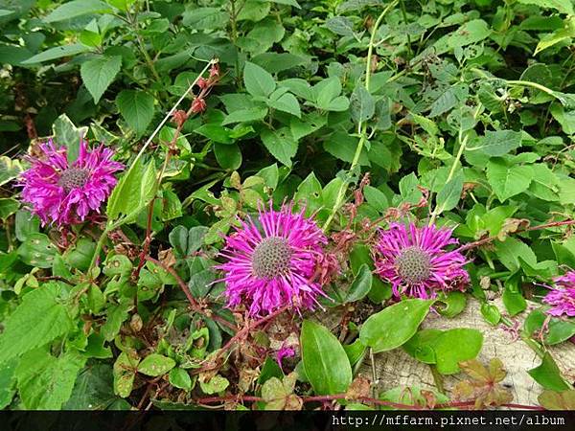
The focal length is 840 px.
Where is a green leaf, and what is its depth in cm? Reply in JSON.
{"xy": [389, 327], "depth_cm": 43.9}
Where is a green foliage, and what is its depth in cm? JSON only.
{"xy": [324, 360], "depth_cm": 43.2}
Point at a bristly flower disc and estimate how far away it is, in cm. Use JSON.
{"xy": [273, 261], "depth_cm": 44.6}
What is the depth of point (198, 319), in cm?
46.5
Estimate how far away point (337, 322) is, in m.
0.473
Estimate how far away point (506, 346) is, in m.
0.466
